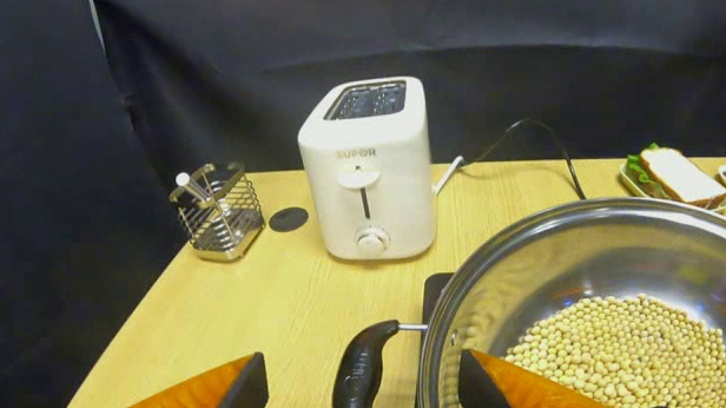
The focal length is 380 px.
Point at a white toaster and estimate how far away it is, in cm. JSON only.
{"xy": [364, 132], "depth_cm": 30.4}
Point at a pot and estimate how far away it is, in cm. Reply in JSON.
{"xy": [600, 247], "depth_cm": 23.1}
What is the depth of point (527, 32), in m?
0.500
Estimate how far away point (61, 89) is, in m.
0.452
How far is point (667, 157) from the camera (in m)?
0.404
